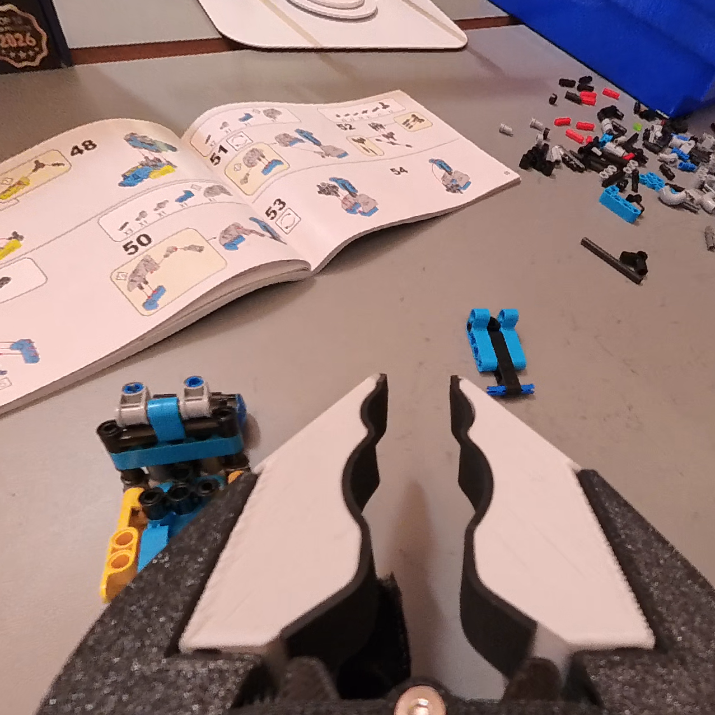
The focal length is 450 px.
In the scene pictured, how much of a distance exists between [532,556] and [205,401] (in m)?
0.111

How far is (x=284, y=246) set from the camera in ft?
0.794

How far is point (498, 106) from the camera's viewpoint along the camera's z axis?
15.62 inches

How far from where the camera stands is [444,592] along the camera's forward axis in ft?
0.504

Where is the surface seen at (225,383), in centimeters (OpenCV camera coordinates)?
(-5.5, 1.3, 20.5)

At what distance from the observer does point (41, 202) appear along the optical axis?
0.247 metres

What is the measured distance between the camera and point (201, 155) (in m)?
0.297

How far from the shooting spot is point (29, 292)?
0.722 feet

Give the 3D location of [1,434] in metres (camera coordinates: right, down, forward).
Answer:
(-0.127, 0.031, 0.185)

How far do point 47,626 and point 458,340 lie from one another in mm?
195

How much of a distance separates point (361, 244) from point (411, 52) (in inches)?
10.36

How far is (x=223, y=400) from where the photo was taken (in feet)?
0.592

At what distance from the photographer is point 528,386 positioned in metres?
0.209

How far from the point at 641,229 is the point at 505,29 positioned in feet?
1.021

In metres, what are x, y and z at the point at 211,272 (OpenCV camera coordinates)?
(-0.061, -0.035, 0.219)

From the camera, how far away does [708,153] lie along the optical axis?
38.2cm
